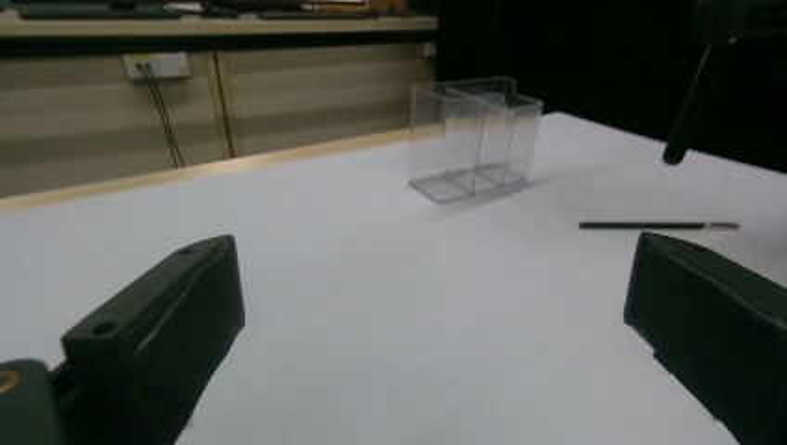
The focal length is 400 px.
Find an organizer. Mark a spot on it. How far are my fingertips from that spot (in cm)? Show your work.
Where the fingertips would meet: pixel (428, 249), depth ≈ 11.4 cm
Organizer: pixel (476, 138), depth ≈ 37.3 cm
Ahead = object depth - fingertip depth = 37.3 - 11.4 = 25.9 cm
Right of the fingertips ≈ 6.6 cm
Down from the fingertips ≈ -8.6 cm
Distance = √(ahead² + right² + down²) = √(25.9² + 6.6² + (-8.6)²) = 28.1 cm
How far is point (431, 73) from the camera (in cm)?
190.4
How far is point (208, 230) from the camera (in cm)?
33.3
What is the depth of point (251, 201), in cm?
38.1
